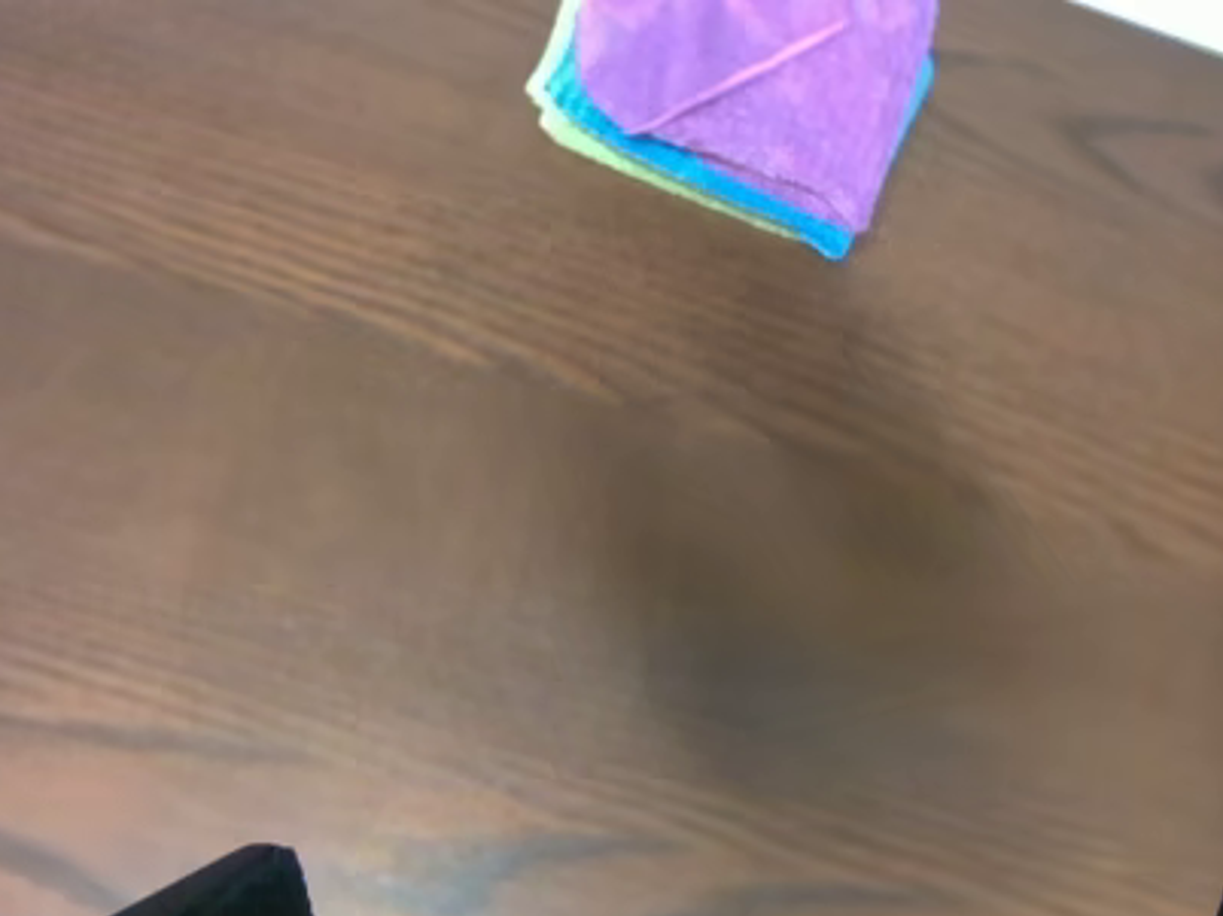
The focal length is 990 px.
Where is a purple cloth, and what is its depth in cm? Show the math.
Pixel: (762, 80)
Opposite edges: (609, 115), (905, 115)
Apparent size = 905 - 609 = 296 px
Actual size ≈ 13.7 cm
Depth = focal length * actual size / apparent size = 990 * 13.7 / 296 = 45.8 cm
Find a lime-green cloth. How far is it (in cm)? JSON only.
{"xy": [558, 126], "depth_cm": 47.6}
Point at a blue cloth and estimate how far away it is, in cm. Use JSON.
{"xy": [667, 156], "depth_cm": 44.9}
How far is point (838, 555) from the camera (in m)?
0.446
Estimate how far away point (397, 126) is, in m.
0.469
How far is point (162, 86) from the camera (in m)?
0.450
